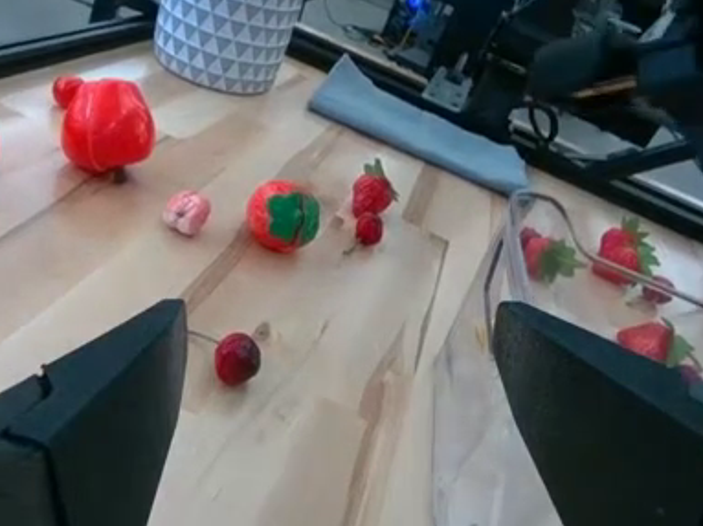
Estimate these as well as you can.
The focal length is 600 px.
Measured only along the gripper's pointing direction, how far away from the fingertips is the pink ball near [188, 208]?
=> 224 millimeters
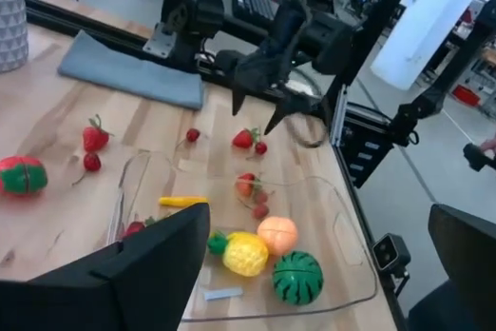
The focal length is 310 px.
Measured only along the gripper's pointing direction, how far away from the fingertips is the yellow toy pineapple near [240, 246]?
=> 210 millimeters
